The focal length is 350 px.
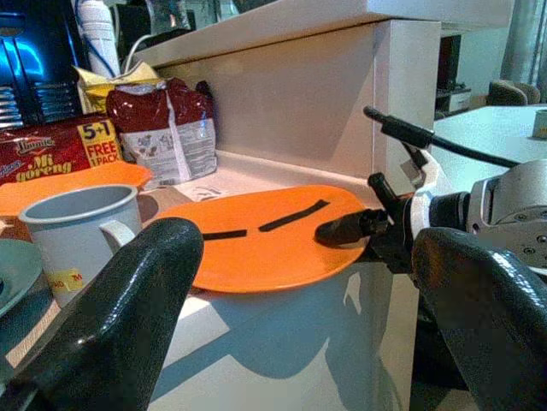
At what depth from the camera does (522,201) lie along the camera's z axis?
189mm

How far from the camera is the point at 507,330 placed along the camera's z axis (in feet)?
0.21

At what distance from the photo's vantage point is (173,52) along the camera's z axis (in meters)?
0.62

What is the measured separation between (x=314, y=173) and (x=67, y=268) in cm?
29.5

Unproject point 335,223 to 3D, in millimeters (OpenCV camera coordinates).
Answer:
(49, 15, 301)

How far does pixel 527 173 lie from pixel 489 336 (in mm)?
160

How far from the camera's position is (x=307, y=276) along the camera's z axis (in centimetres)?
25.9

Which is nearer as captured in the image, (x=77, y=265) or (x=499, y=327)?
(x=499, y=327)

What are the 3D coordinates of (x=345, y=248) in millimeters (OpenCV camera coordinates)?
(57, 36, 294)

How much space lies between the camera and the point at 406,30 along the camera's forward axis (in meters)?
0.34

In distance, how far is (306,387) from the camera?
403 millimetres

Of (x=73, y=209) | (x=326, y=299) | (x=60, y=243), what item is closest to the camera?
(x=60, y=243)

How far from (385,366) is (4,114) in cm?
73.6

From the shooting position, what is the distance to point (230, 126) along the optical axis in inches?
23.45

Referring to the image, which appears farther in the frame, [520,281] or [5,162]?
[5,162]

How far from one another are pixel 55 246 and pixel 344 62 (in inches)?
12.48

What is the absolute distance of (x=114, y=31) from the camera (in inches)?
28.93

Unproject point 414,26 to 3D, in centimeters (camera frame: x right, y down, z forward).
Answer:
(13.4, -17.6, 34.1)

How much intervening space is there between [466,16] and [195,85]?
0.45 meters

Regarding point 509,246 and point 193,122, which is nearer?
point 509,246

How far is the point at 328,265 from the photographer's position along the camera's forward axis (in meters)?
0.27

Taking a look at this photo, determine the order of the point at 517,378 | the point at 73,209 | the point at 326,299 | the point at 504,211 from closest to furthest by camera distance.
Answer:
the point at 517,378 → the point at 504,211 → the point at 73,209 → the point at 326,299

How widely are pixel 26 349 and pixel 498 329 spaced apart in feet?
0.89
